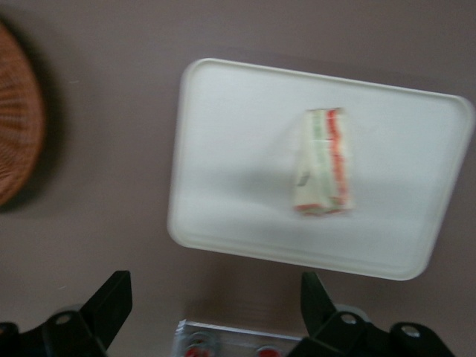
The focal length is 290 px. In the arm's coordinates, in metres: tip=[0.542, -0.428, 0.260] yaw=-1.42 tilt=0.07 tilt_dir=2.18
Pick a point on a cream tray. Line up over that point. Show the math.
Cream tray: at (238, 148)
Going straight down, the gripper lands at: (242, 184)
Error right in the picture ≈ -0.005 m
Error up in the picture ≈ 0.050 m
Picture right, in the arm's axes = (cos(yaw), sin(yaw)) = (cos(-1.42), sin(-1.42)) = (0.150, -0.989)
Picture up, in the arm's axes = (-sin(yaw), cos(yaw)) = (0.989, 0.150)
Move = error right × picture right + error up × picture up = -0.005 × (0.150, -0.989) + 0.050 × (0.989, 0.150) = (0.049, 0.012) m
Goal = tip + move = (0.542, -0.428) + (0.049, 0.012) = (0.591, -0.416) m
Distance to move = √(0.049² + 0.012²) = 0.050 m
Lined up already (within 0.02 m)? 0.050 ≥ 0.02, so no
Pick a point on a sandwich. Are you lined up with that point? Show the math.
Sandwich: at (323, 172)
Going straight down, the gripper lands at: (242, 184)
Error right in the picture ≈ 0.113 m
Error up in the picture ≈ 0.015 m
Picture right, in the arm's axes = (cos(yaw), sin(yaw)) = (cos(-1.42), sin(-1.42)) = (0.150, -0.989)
Picture up, in the arm's axes = (-sin(yaw), cos(yaw)) = (0.989, 0.150)
Move = error right × picture right + error up × picture up = 0.113 × (0.150, -0.989) + 0.015 × (0.989, 0.150) = (0.032, -0.110) m
Goal = tip + move = (0.542, -0.428) + (0.032, -0.110) = (0.574, -0.538) m
Distance to move = √(0.032² + (-0.110)²) = 0.115 m
Lined up (within 0.02 m)? 0.115 ≥ 0.02, so no
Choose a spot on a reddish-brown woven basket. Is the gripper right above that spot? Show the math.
Reddish-brown woven basket: at (15, 134)
Going straight down, the gripper lands at: (242, 184)
Error right in the picture ≈ -0.315 m
Error up in the picture ≈ 0.074 m
Picture right, in the arm's axes = (cos(yaw), sin(yaw)) = (cos(-1.42), sin(-1.42)) = (0.150, -0.989)
Picture up, in the arm's axes = (-sin(yaw), cos(yaw)) = (0.989, 0.150)
Move = error right × picture right + error up × picture up = -0.315 × (0.150, -0.989) + 0.074 × (0.989, 0.150) = (0.026, 0.323) m
Goal = tip + move = (0.542, -0.428) + (0.026, 0.323) = (0.568, -0.105) m
Distance to move = √(0.026² + 0.323²) = 0.324 m
Lined up (within 0.02 m)? 0.324 ≥ 0.02, so no
